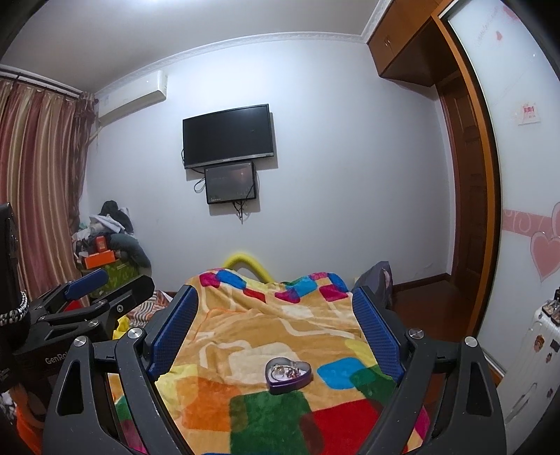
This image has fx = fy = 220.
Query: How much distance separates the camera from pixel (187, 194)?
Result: 1.70 metres
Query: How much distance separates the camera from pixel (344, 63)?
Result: 1.45 metres
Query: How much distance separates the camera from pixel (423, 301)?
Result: 1.50 metres
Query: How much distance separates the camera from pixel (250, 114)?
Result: 1.50 metres
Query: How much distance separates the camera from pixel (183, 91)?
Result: 1.55 metres
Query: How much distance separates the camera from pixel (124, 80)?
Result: 1.52 metres
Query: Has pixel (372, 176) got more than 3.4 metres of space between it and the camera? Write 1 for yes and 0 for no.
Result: 0
